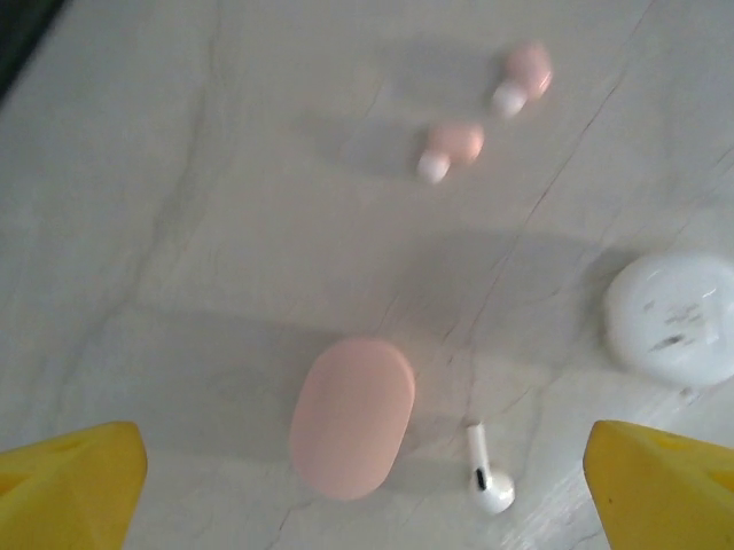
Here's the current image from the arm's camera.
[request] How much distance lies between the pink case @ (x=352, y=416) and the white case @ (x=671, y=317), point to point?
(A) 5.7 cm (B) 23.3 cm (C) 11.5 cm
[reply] (C)
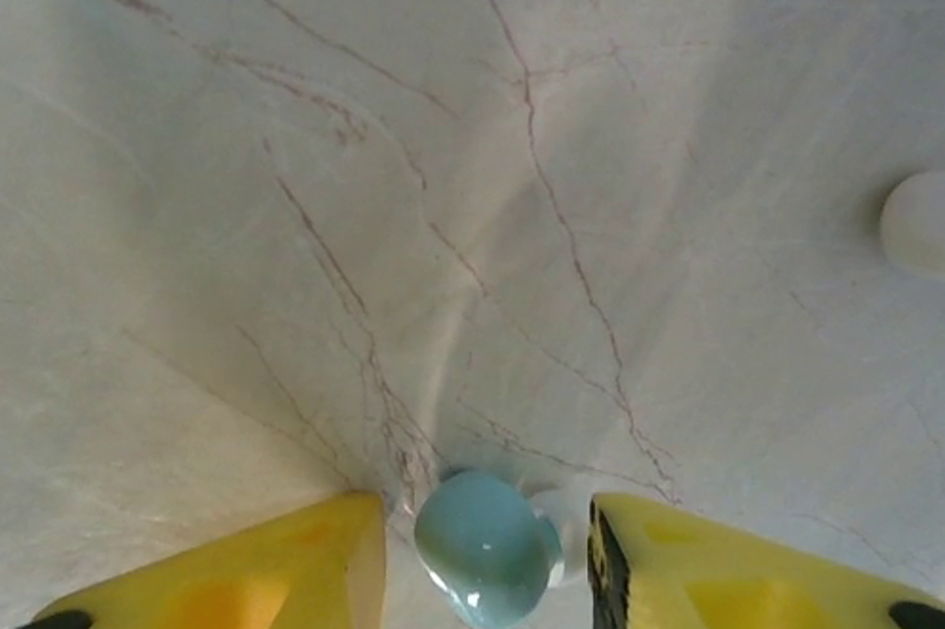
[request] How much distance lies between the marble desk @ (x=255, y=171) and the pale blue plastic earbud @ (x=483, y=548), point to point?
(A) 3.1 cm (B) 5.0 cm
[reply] (B)
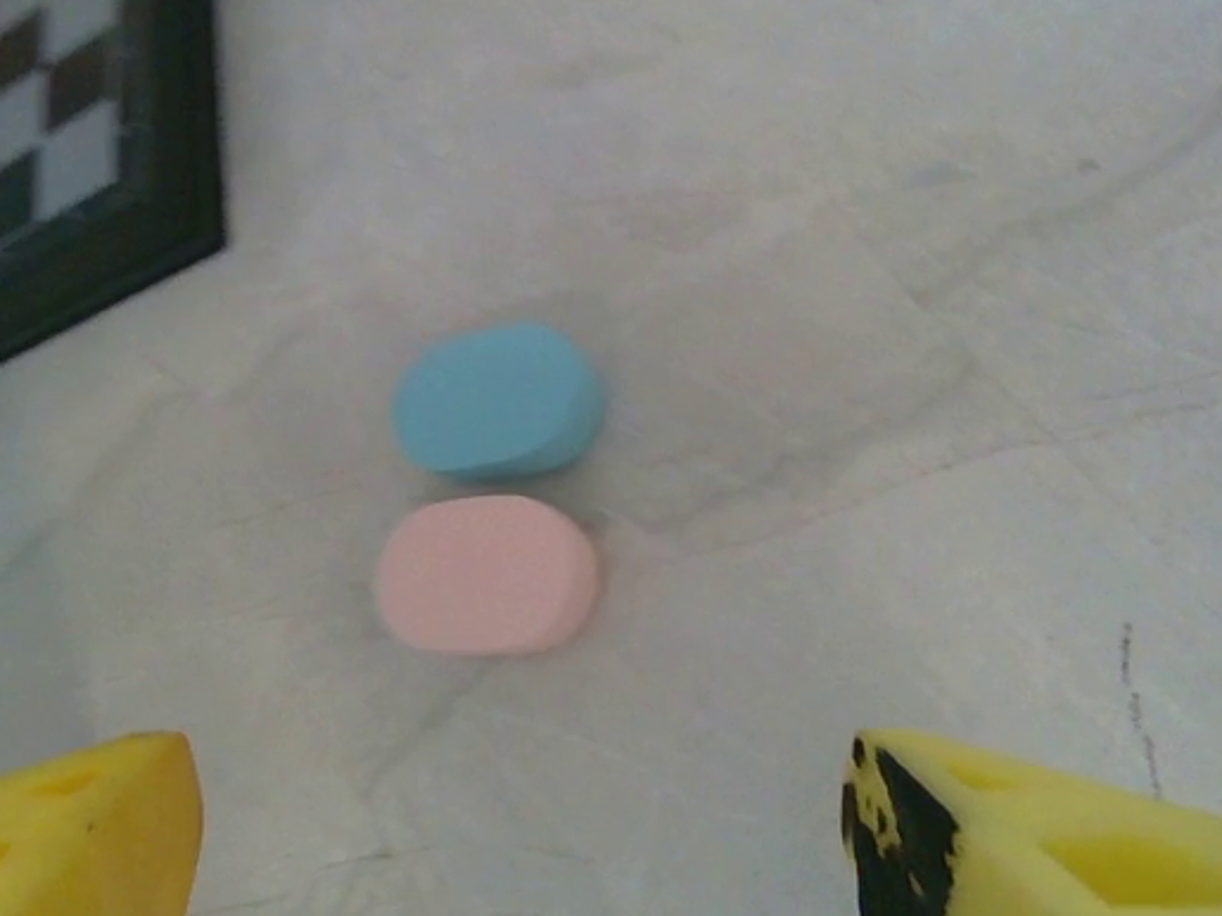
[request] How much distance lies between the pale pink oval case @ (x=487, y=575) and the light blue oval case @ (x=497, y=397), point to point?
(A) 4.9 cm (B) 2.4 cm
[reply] (A)
